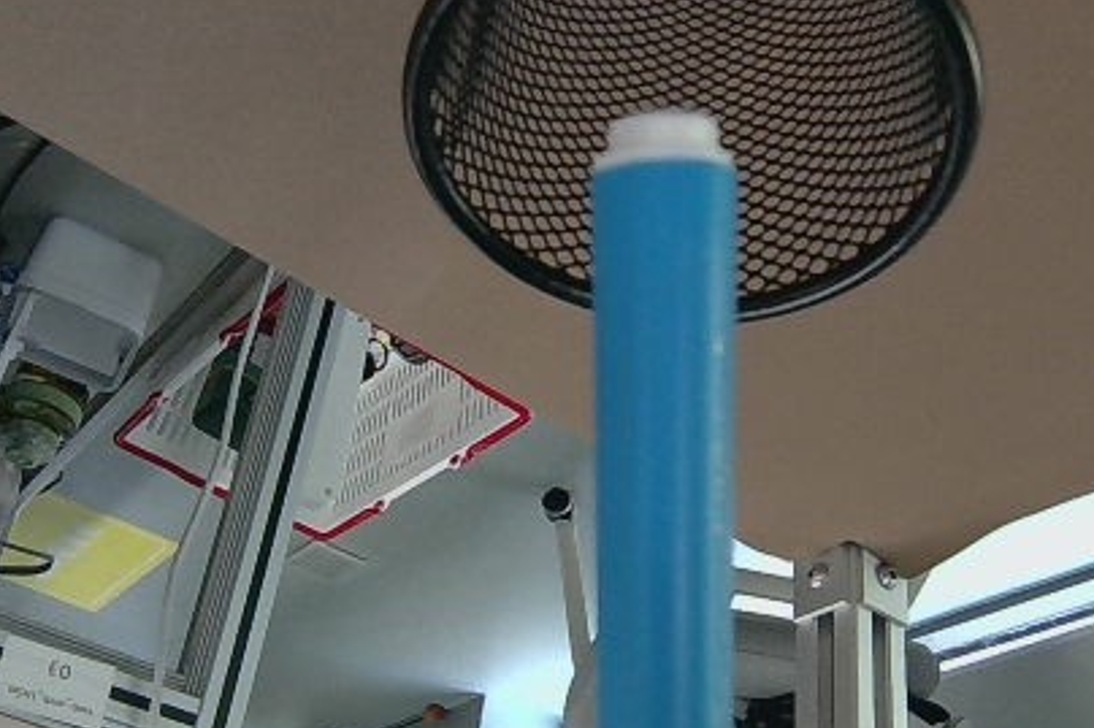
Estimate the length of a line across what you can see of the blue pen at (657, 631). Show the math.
Actual size: about 1.2 cm
Endpoints: (599, 631), (732, 631)
Size in the image = 732 - 599 = 133 px
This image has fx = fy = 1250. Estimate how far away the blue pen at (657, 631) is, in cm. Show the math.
Depth = focal length * actual size / size in the image = 1250 * 1.2 / 133 = 11.3 cm
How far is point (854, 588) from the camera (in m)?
0.477
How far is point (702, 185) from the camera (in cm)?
10.4
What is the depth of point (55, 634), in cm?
91.8
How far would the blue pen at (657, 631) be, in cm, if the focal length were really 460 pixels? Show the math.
Depth = focal length * actual size / size in the image = 460 * 1.2 / 133 = 4.2 cm
